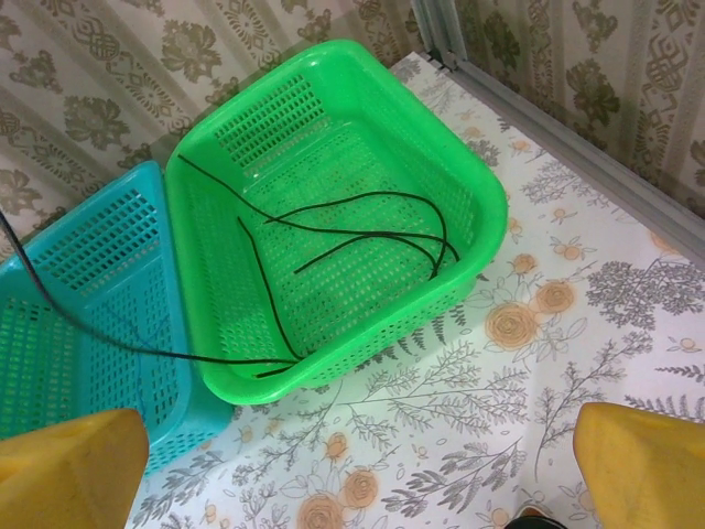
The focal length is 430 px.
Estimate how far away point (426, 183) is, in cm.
41.9
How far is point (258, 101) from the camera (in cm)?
51.6
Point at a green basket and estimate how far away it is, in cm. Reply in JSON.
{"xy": [326, 129], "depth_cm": 55.8}
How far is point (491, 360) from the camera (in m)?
0.341
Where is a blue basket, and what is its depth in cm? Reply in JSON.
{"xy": [104, 259], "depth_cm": 57.0}
